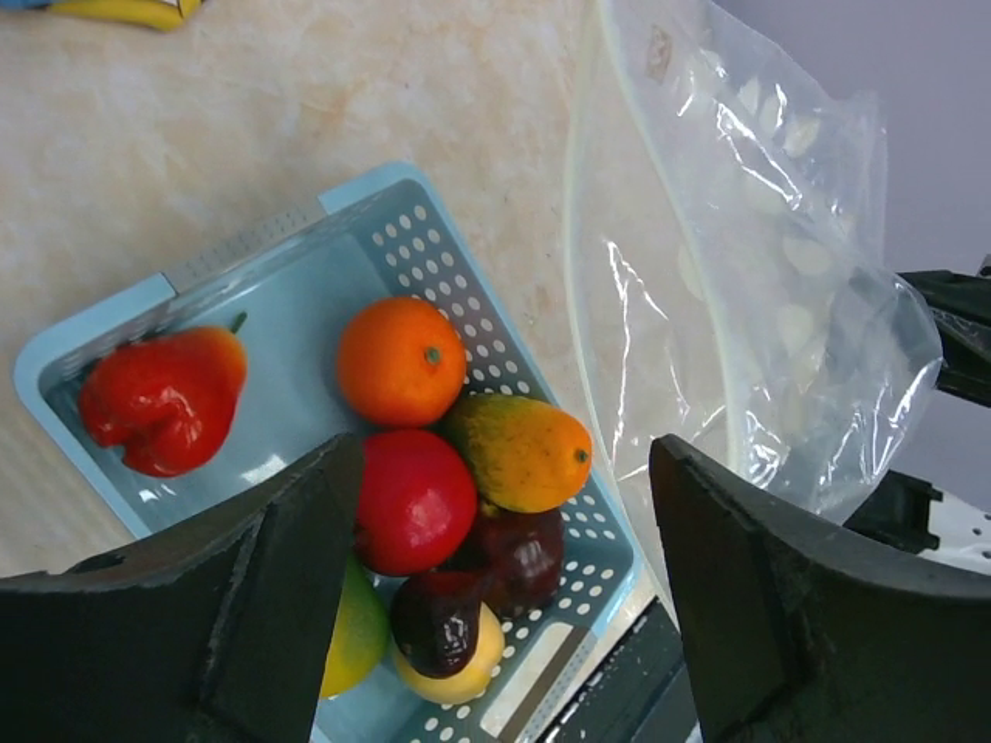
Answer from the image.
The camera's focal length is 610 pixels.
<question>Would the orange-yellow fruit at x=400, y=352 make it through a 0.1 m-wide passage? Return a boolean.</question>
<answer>True</answer>
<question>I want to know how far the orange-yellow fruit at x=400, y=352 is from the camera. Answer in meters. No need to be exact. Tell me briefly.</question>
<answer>Looks like 0.33 m.</answer>
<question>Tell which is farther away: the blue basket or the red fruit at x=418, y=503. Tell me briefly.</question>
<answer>Farther: the blue basket</answer>
